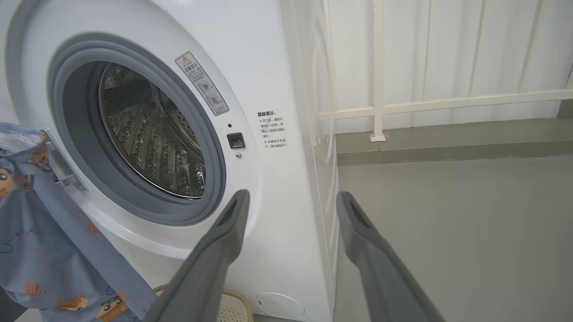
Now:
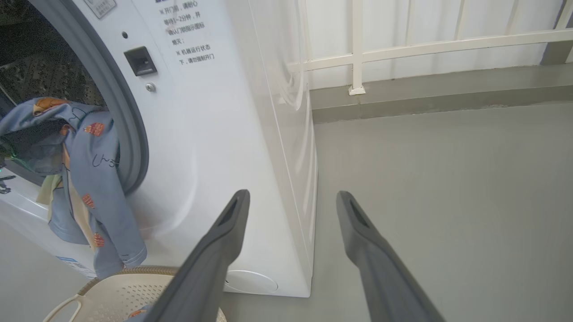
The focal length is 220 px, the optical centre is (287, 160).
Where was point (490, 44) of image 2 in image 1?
[503, 101]
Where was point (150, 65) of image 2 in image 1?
[242, 142]
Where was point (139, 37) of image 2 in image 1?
[239, 127]
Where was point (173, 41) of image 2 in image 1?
[264, 135]
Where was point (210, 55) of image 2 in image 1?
[285, 144]
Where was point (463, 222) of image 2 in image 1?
[476, 267]
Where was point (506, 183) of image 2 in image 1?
[519, 233]
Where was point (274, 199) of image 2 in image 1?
[312, 234]
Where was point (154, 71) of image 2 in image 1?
[243, 146]
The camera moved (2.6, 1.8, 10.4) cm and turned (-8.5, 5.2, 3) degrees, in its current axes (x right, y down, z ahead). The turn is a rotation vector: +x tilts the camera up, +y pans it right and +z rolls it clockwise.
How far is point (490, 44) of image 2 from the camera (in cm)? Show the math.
Same point in image 1: (503, 101)
Lens distortion: too large to triangulate
Depth ≈ 77.1 cm
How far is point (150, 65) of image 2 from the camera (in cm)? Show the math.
Same point in image 1: (242, 142)
Lens distortion: small
Corrected for the turn = (242, 142) rotated by (8.5, -5.2, -3) degrees = (218, 111)
Disparity in x = 218 − 150 = 68 px
Pixels from centre = 218 − 287 = -69 px
Depth = (focal length × move right − pixels from centre × move ahead) ÷ disparity = (220 × 2.6 − (-69) × 10.4) ÷ 68 = (572 − (-717.6)) ÷ 68 = 1289.6 ÷ 68 = 19.0 cm
